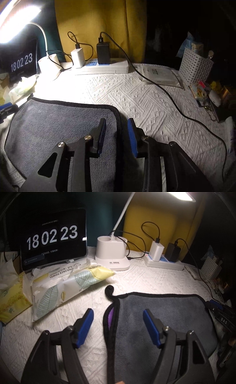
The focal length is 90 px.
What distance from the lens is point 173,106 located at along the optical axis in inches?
7.23

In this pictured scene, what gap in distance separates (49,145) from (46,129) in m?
0.04

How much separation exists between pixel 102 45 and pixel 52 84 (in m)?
0.20

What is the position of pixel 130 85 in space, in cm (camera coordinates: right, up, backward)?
(3.6, 3.1, -23.7)

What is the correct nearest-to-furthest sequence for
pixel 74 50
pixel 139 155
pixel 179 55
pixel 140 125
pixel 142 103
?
pixel 139 155, pixel 140 125, pixel 142 103, pixel 74 50, pixel 179 55

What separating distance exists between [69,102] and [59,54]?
0.867 ft

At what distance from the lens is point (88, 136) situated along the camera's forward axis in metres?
0.08

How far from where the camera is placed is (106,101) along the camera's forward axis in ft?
0.64

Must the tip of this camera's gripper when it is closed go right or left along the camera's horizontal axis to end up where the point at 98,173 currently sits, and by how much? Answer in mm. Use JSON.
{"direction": "left", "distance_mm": 26}

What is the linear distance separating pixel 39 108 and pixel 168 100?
319 mm

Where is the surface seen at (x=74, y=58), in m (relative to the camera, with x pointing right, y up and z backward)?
(-0.130, 0.117, -0.239)

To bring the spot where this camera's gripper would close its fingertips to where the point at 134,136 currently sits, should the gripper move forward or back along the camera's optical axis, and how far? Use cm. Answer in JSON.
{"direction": "back", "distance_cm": 4.8}

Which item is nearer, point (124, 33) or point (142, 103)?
point (142, 103)

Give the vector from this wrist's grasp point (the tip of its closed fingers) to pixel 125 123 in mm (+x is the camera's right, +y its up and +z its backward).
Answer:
(14, -12, -29)

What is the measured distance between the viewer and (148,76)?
238 millimetres

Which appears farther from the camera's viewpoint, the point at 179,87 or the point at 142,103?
the point at 179,87

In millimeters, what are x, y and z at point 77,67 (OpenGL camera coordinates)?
(-128, 93, -263)

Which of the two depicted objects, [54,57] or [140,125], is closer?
[140,125]

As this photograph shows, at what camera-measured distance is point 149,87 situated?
0.752 ft

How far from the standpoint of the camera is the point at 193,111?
0.17 m

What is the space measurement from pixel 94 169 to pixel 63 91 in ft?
0.67

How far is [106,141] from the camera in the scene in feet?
0.41

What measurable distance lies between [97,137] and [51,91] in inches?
8.99

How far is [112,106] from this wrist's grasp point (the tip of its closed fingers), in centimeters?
5.0

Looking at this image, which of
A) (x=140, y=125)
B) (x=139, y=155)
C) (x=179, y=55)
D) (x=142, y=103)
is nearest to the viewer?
(x=139, y=155)

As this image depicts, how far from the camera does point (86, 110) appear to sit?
0.17 meters

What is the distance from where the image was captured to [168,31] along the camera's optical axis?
0.22 metres
